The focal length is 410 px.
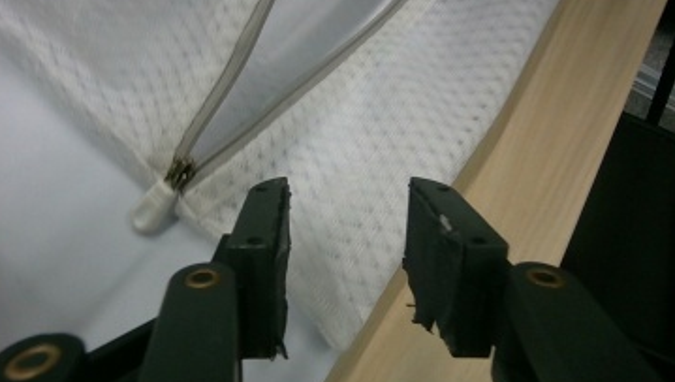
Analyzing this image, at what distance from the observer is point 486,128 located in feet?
0.568

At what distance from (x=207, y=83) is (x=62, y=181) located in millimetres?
64

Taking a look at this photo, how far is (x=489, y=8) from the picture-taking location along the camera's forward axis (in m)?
0.190

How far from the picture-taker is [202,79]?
15.7 centimetres

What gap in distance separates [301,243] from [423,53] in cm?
10.2

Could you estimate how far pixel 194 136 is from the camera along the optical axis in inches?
5.94

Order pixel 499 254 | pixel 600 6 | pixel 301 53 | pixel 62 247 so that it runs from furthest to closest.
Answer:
pixel 600 6 > pixel 301 53 > pixel 62 247 > pixel 499 254

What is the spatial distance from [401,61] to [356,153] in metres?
0.051

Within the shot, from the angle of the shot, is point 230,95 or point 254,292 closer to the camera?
point 254,292

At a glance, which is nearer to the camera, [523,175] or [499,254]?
[499,254]

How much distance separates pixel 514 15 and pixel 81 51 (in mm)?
189

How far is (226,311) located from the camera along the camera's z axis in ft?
0.199

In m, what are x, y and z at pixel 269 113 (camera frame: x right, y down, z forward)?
(-0.027, -0.030, 0.159)

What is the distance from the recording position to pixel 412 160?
0.161 m

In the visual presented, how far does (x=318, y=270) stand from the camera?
0.142 meters

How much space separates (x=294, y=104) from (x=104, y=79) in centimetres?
7.7

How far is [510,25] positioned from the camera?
186 mm

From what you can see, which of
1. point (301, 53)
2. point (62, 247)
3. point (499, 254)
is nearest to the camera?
point (499, 254)

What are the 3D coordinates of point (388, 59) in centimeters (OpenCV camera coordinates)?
(2.2, -5.8, 17.9)

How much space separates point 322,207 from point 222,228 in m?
0.036

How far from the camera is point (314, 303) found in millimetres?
140

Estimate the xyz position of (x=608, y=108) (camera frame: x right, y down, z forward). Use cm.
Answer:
(13.8, -4.2, 21.3)

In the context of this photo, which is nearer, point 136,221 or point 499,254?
point 499,254
